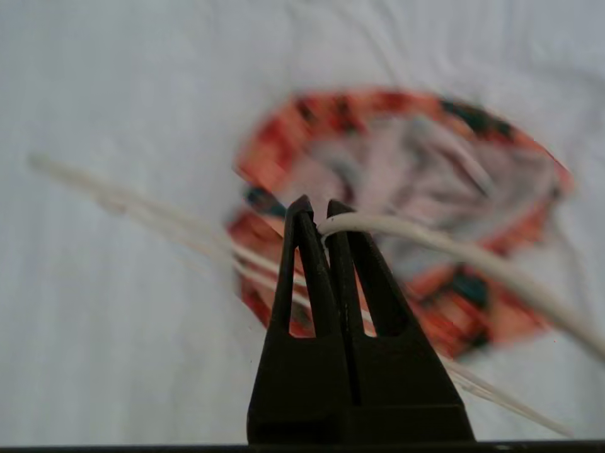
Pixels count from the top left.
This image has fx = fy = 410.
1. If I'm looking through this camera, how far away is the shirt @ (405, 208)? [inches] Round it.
16in
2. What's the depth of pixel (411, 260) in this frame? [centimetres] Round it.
41cm
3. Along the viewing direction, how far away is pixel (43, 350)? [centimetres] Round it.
56cm
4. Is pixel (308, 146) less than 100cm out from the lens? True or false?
True
